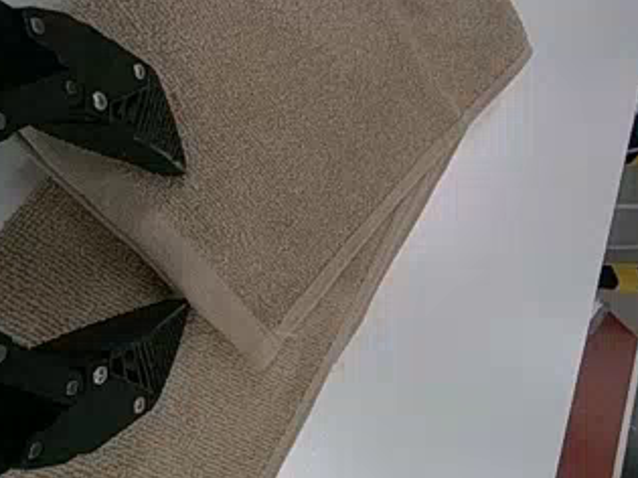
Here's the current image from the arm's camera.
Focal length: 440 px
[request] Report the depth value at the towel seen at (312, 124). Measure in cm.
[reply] 23 centimeters.
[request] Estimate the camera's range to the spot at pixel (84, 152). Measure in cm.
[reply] Its depth is about 18 centimeters.
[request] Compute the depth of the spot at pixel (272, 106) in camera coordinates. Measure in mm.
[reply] I'd estimate 222 millimeters.
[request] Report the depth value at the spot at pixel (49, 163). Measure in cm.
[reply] 17 centimeters, roughly.
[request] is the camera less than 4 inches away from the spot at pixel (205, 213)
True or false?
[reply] false
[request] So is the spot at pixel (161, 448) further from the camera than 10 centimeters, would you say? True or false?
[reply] true
